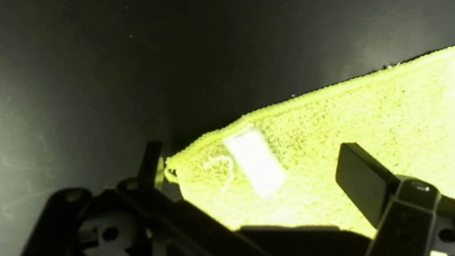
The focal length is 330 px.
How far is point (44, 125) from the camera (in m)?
0.171
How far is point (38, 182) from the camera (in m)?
0.176
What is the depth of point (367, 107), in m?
0.177
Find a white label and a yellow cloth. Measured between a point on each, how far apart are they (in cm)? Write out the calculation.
White label: at (246, 144), depth: about 17.8 cm
Yellow cloth: at (399, 109), depth: about 17.8 cm
Offset across the image: about 8.5 cm
Depth offset = 17.8 - 17.8 = 0.0 cm
Total distance = sqrt(offset across the image^2 + depth offset^2) = sqrt(8.5^2 + 0.0^2) = 8.5 cm
